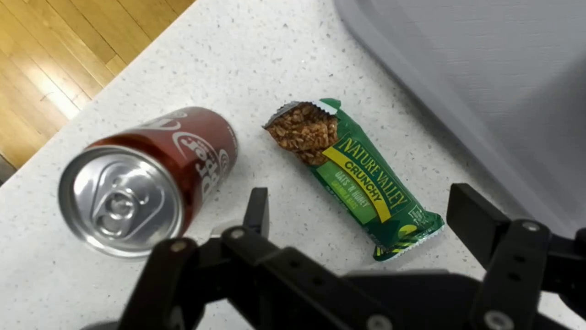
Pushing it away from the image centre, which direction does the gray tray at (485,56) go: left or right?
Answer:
right
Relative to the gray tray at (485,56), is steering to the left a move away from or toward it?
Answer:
away from
